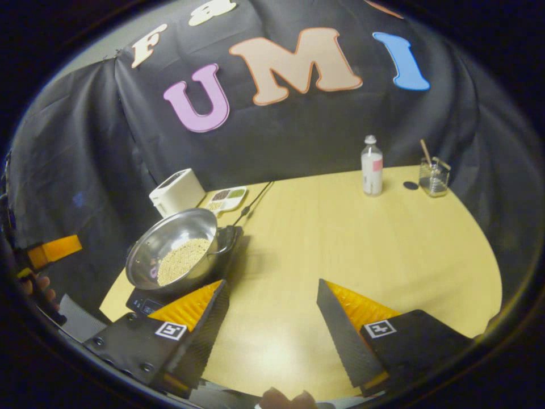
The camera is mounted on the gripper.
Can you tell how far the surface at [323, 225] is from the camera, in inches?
18.0 in
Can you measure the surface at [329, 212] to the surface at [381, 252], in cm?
20.1 cm
